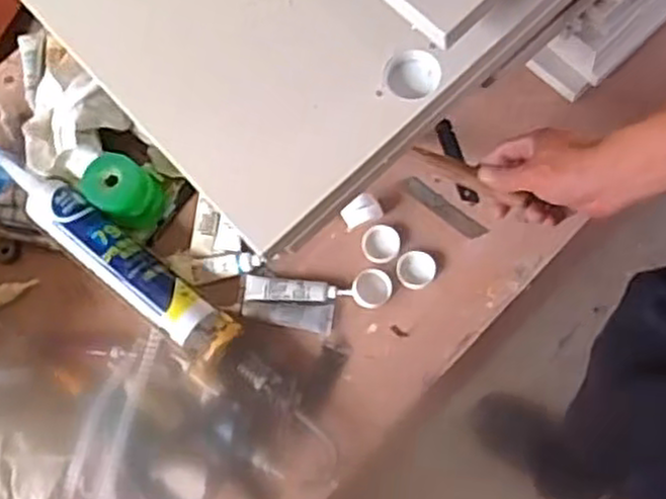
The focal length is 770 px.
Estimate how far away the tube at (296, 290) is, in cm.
76.2
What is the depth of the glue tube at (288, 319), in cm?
75.4
